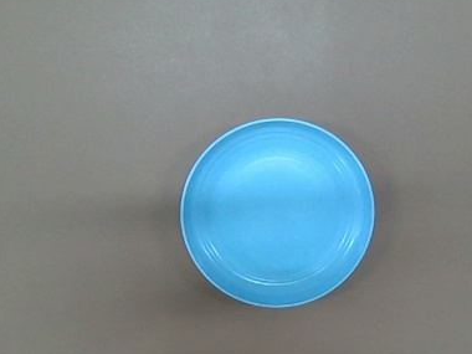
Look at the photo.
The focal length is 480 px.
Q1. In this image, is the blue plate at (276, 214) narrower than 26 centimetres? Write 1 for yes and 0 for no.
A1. 1

